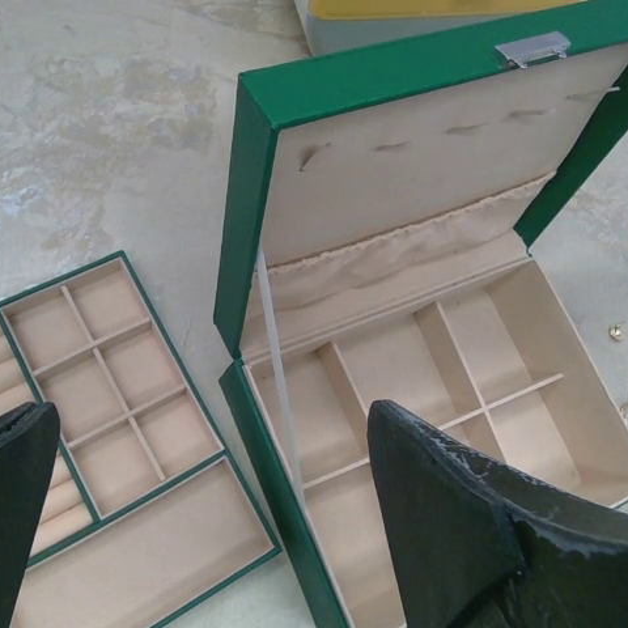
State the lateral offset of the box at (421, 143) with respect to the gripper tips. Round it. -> Around 9 cm to the right.
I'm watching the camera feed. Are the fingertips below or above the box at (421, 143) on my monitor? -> The fingertips appear below the box at (421, 143) in the frame.
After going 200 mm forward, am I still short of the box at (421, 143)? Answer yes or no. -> no
